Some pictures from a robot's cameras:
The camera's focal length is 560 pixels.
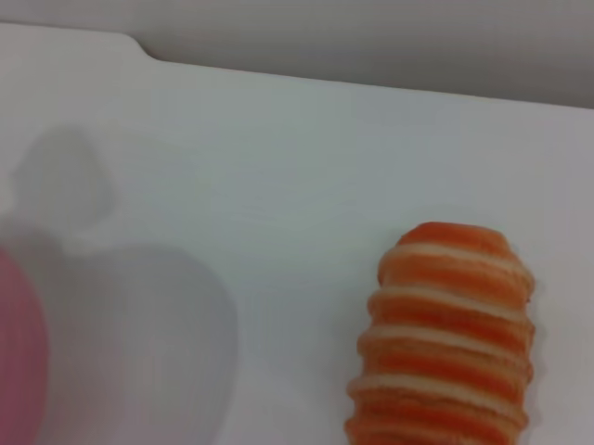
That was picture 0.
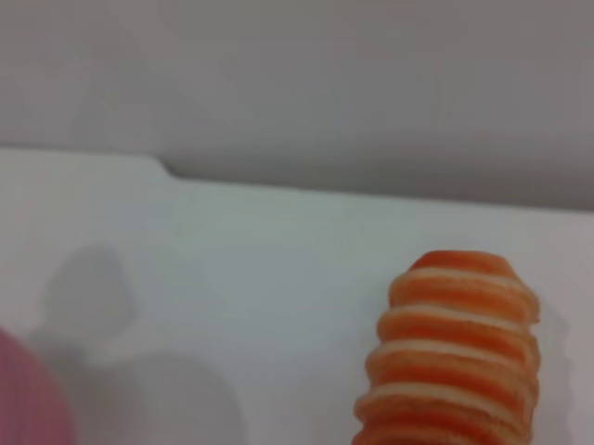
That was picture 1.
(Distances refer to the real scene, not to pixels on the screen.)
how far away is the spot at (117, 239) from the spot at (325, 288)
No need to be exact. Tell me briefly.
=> Somewhere around 7 in.
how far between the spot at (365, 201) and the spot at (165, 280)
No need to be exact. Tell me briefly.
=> Straight line: 6 in.
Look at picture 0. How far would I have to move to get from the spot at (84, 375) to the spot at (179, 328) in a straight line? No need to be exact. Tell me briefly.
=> About 2 in.
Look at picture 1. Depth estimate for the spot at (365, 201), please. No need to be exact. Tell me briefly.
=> Somewhere near 14 in.
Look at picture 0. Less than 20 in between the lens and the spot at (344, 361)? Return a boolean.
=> True
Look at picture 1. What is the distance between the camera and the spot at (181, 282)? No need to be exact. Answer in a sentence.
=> Its depth is about 14 in.
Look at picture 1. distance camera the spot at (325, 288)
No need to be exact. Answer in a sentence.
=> I'd estimate 13 in.
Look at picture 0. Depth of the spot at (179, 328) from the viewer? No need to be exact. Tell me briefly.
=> 11 in from the camera.
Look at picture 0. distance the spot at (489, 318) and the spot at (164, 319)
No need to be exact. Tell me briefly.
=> About 6 in.
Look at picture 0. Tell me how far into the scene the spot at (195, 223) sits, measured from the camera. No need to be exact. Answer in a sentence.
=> It's roughly 12 in from the lens.
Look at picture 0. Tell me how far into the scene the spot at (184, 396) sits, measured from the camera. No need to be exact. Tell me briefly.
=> Around 10 in.
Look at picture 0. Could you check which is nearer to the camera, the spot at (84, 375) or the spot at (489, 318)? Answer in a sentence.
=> The spot at (489, 318) sits closer.
